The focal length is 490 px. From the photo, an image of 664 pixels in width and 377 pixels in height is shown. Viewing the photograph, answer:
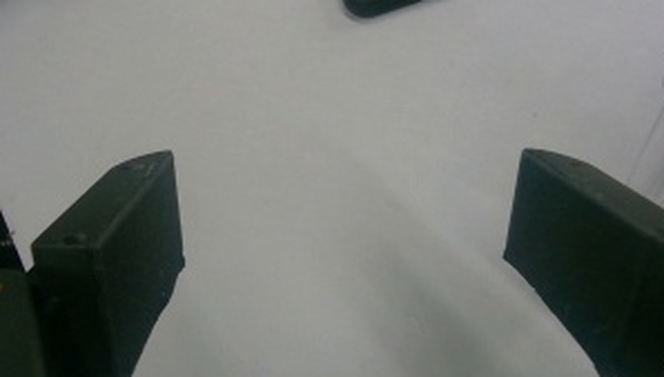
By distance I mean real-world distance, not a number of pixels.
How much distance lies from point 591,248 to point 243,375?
11.4 cm

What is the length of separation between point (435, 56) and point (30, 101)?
0.217m

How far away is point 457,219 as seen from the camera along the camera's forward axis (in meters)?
0.166

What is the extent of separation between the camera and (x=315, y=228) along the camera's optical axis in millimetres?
177

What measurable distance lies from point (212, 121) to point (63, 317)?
0.157 meters

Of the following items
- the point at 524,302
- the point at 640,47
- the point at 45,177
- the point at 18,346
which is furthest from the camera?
the point at 45,177

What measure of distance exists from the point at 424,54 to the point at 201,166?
0.107 meters

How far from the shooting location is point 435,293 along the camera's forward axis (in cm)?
15.4

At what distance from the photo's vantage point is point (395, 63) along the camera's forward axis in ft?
0.692

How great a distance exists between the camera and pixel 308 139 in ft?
0.655

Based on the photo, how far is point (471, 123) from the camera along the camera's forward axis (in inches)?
7.27

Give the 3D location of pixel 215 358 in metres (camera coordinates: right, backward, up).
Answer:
(-0.039, -0.159, -0.056)

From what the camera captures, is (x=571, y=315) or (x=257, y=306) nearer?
(x=571, y=315)

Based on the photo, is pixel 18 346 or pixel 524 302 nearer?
pixel 18 346

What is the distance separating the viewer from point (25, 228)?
0.687ft

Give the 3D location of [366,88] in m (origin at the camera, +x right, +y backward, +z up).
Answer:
(0.015, -0.207, 0.043)

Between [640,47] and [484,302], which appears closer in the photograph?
[484,302]

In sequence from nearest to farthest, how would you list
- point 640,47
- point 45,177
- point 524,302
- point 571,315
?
point 571,315
point 524,302
point 640,47
point 45,177

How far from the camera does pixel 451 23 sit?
216 millimetres

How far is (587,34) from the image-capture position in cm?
19.5

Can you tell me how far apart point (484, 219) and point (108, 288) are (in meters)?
0.125

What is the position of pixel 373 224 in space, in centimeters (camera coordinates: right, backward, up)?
(1.4, -17.2, -1.3)

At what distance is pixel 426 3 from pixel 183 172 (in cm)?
13.5
